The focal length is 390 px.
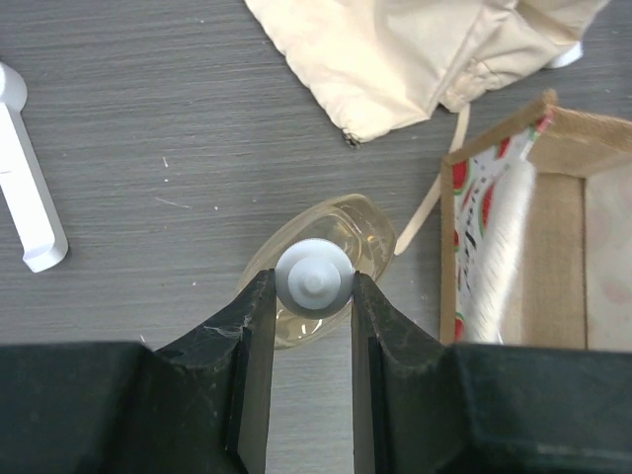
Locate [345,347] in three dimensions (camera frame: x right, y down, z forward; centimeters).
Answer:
(0.6, 2.2, 8.0)

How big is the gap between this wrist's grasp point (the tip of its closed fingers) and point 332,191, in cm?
21.9

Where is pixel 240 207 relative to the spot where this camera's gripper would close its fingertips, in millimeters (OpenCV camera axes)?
(-68, -46, 212)

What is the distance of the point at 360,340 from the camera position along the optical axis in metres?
0.084

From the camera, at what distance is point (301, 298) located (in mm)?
138

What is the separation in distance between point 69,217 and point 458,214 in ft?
1.170

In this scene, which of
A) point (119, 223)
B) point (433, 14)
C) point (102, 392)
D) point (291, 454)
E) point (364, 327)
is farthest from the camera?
point (119, 223)

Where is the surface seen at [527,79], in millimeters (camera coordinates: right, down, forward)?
(199, -150, 360)

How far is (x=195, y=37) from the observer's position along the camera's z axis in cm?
37.6

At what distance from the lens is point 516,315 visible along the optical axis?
0.343m

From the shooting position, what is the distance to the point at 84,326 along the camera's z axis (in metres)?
0.357

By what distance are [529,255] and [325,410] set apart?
229 mm

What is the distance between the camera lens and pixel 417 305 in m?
0.347

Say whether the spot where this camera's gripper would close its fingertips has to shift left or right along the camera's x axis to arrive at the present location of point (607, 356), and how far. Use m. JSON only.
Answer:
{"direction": "right", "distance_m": 0.029}

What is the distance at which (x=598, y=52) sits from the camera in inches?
14.16

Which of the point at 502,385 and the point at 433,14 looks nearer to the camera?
the point at 502,385

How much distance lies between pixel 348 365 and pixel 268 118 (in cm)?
33.6

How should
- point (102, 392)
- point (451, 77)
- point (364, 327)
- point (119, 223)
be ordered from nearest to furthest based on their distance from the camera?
point (102, 392)
point (364, 327)
point (451, 77)
point (119, 223)

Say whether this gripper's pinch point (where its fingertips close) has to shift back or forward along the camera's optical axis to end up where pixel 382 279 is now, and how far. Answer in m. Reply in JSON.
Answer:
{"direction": "forward", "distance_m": 0.201}

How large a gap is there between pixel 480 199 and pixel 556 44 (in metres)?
0.173

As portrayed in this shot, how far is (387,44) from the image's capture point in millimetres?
342

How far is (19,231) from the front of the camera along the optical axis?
346 millimetres

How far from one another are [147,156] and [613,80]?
1.458 ft

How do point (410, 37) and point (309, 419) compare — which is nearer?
point (410, 37)

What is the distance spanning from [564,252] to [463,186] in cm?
12.1

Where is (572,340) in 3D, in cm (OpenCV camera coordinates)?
(22.7, 9.0, 33.9)
